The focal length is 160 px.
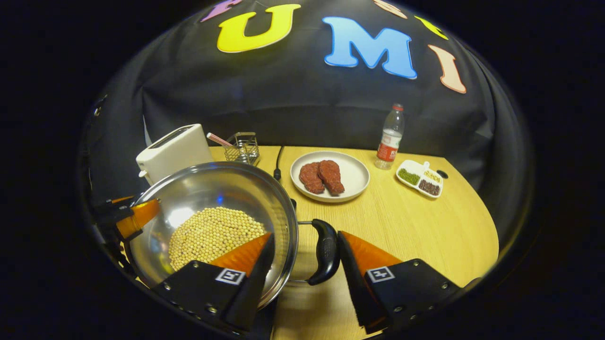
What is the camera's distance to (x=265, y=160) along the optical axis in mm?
466

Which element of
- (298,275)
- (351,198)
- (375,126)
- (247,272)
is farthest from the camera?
(375,126)

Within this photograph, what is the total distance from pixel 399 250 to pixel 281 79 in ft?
2.010

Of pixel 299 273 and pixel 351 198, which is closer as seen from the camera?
pixel 299 273

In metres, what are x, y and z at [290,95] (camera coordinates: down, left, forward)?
(-0.299, 0.044, 0.443)

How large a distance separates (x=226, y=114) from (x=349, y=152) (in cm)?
50.0

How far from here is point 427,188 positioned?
0.324 meters

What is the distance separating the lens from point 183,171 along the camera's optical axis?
21.5 centimetres

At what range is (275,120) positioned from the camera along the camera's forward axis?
50.2 centimetres

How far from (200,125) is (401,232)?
0.576 meters

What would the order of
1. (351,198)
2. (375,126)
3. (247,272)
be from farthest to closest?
(375,126), (351,198), (247,272)

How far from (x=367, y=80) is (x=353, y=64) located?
8.0cm

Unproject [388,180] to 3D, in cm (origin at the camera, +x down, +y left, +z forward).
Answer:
(2.2, -24.5, 38.7)

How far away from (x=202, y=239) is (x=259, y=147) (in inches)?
17.43

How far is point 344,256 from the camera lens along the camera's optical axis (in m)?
0.104

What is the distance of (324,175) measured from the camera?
365 mm

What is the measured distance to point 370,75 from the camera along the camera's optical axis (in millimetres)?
369

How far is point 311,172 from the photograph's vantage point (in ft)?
1.246

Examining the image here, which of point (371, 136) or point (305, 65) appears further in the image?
point (371, 136)

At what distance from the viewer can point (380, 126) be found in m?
0.480

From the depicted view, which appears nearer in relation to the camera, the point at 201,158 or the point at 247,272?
the point at 247,272

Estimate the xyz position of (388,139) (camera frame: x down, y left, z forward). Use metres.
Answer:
(-0.111, -0.244, 0.375)

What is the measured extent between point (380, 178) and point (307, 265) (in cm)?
32.4
